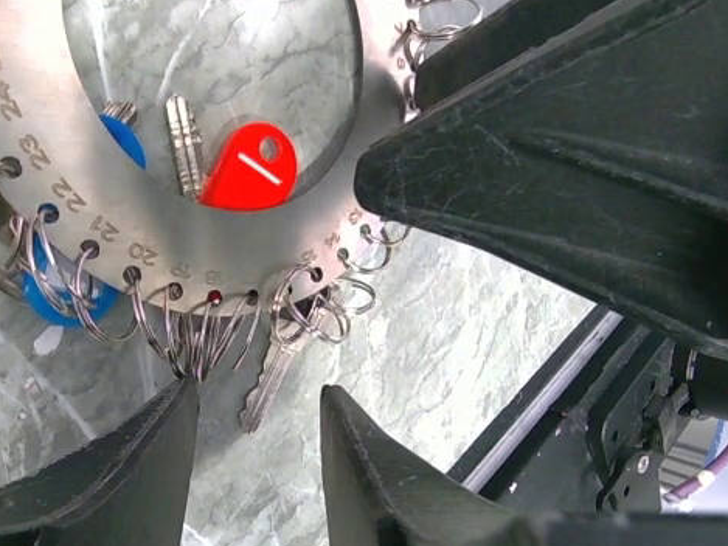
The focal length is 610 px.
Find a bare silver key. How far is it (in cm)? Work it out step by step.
Pixel: (183, 132)
Endpoints: (176, 94), (198, 201)
Apparent size = sqrt((198 - 176)^2 + (201 - 94)^2) = 109 px
Actual size: about 2.6 cm
Depth = focal length * actual size / apparent size = 610 * 2.6 / 109 = 14.6 cm
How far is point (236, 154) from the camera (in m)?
0.155
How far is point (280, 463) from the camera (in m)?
0.188
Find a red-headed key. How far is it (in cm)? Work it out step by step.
Pixel: (253, 179)
Endpoints: (239, 209), (276, 127)
Apparent size = sqrt((276 - 239)^2 + (209 - 127)^2) = 90 px
Actual size: about 2.4 cm
Depth = focal length * actual size / apparent size = 610 * 2.4 / 90 = 16.3 cm
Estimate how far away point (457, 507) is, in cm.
7.5
